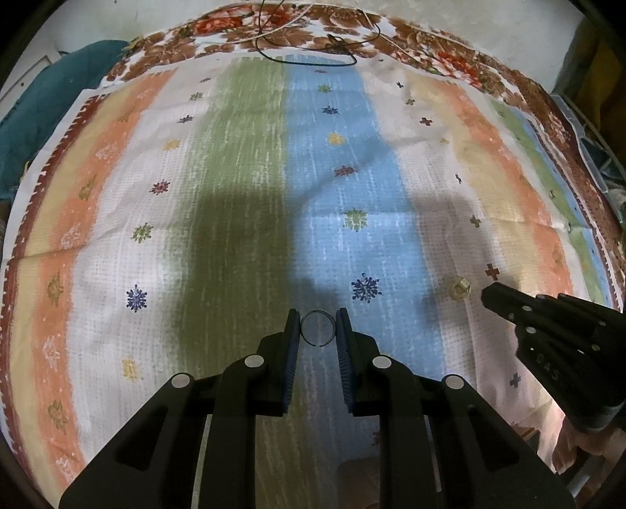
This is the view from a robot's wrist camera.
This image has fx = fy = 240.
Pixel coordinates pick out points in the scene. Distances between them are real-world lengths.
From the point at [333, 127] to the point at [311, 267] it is 17.6 centimeters.
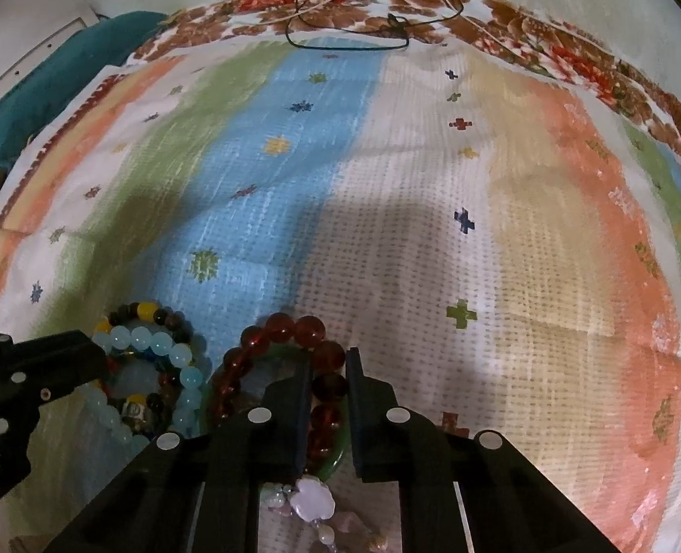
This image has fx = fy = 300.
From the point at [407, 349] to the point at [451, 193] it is 9.9 centimeters.
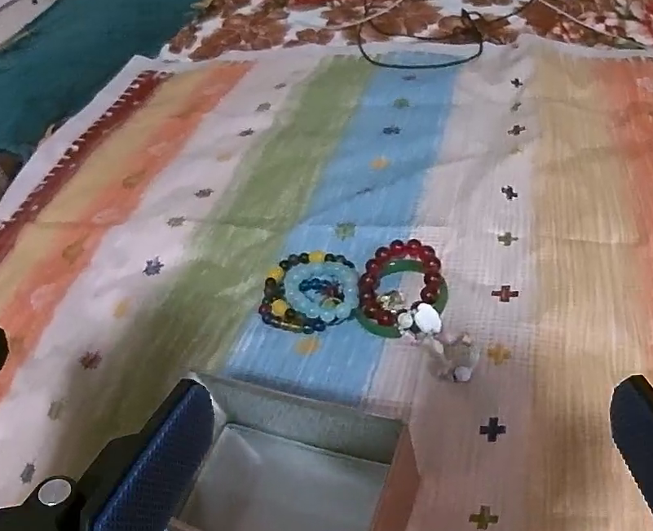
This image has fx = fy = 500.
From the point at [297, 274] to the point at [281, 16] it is 66.7 centimeters.
